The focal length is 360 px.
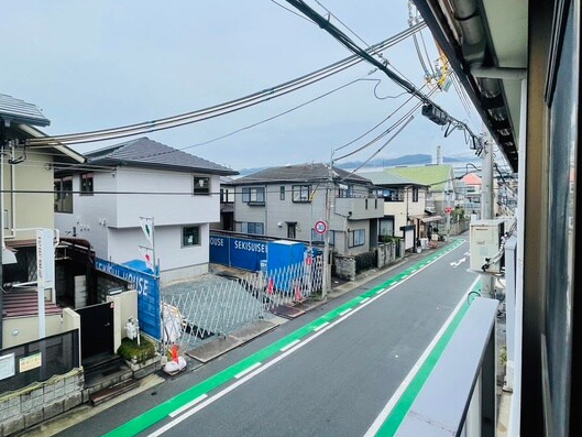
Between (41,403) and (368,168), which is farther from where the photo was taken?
(368,168)

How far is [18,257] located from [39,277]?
287 centimetres

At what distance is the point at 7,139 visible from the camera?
6.69 meters

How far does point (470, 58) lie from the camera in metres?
2.46

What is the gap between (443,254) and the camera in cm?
2269

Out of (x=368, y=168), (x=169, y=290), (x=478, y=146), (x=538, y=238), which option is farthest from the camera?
(x=368, y=168)

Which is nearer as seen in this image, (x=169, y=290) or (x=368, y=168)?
(x=169, y=290)

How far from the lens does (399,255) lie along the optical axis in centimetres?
2149

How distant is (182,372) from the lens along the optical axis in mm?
7460

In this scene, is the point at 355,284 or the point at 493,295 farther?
the point at 355,284

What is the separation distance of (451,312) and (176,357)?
8.64 m

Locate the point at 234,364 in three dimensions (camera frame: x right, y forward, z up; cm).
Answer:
(-127, 790, -324)

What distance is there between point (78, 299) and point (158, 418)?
6.19m

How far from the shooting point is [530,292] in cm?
187

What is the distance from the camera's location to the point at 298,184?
1815 cm

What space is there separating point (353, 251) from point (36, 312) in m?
13.8

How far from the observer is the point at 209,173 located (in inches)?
606

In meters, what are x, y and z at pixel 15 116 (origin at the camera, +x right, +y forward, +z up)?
(-5.33, 6.39, 1.98)

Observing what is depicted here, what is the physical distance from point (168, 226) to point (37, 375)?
28.2 ft

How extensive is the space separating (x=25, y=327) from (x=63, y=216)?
9.59 meters

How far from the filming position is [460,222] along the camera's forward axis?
36.0 m

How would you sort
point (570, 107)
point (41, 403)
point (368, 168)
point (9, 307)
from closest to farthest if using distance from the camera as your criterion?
1. point (570, 107)
2. point (41, 403)
3. point (9, 307)
4. point (368, 168)

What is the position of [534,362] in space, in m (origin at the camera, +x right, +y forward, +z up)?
(1.06, 1.70, -0.63)
